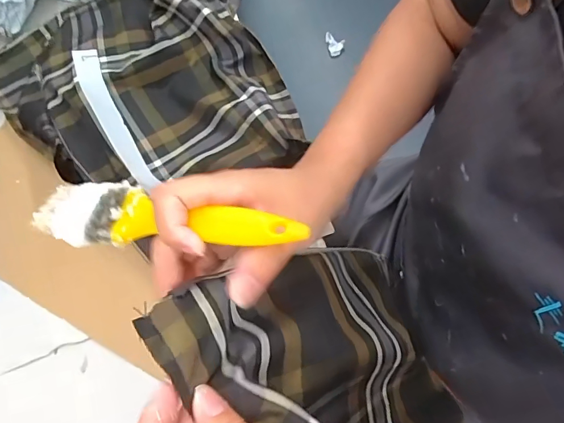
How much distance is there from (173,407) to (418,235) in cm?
26.5

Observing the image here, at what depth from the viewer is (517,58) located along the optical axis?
0.252 metres

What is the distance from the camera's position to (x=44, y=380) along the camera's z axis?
17.66 inches

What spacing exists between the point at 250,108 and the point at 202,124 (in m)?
0.056

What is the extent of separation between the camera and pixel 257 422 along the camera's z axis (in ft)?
0.709

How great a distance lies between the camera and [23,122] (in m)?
0.510

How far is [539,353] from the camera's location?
249mm

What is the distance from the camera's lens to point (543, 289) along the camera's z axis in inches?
9.32

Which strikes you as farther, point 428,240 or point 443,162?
point 428,240

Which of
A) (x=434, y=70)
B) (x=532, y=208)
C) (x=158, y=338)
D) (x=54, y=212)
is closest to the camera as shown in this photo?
(x=158, y=338)

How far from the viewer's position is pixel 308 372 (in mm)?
266

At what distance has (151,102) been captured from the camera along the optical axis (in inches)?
17.96

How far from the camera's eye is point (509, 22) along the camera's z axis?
25.9 centimetres

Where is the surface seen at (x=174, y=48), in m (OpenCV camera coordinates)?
(-0.110, -0.168, 0.455)

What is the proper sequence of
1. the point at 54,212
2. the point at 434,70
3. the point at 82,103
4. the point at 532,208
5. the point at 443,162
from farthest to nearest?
the point at 82,103, the point at 434,70, the point at 443,162, the point at 54,212, the point at 532,208

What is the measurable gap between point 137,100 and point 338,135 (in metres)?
0.240

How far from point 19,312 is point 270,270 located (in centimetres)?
36.3

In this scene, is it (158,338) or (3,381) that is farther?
(3,381)

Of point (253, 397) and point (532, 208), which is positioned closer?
point (253, 397)

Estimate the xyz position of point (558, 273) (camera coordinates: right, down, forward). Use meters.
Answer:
(0.143, 0.032, 0.229)

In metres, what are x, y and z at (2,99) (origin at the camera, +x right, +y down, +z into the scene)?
(-0.334, -0.134, 0.528)

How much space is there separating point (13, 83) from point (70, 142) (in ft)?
0.534

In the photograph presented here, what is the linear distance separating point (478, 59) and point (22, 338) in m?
0.489
